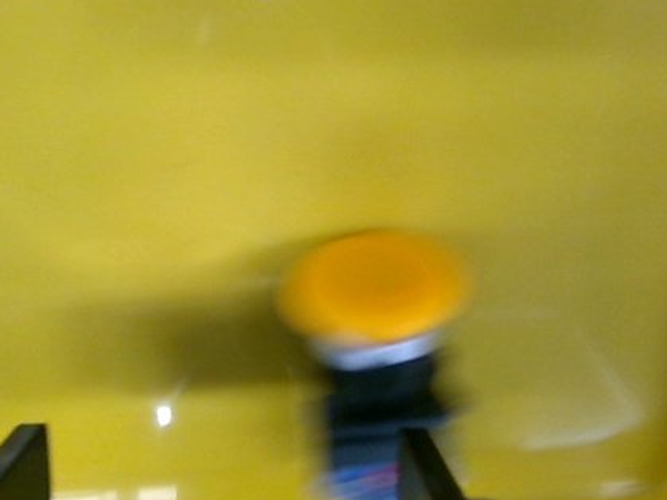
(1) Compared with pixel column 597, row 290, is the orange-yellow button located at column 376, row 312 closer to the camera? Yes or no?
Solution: yes
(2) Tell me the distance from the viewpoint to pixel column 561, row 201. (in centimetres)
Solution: 17.0 cm
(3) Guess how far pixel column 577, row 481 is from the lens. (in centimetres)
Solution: 22.3 cm
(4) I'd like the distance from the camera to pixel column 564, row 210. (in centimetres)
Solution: 17.1 cm
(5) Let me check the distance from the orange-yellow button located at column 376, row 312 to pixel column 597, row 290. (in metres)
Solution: 0.075 m
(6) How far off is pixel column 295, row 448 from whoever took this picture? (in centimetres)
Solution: 20.6 cm
